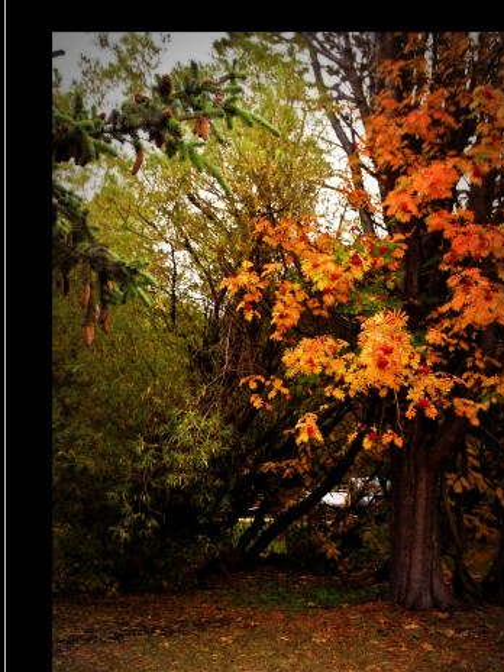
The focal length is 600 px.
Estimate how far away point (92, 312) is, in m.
4.156
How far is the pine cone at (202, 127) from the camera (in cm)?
423.4
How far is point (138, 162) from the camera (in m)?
4.203
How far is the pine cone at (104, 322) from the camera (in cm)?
430.1
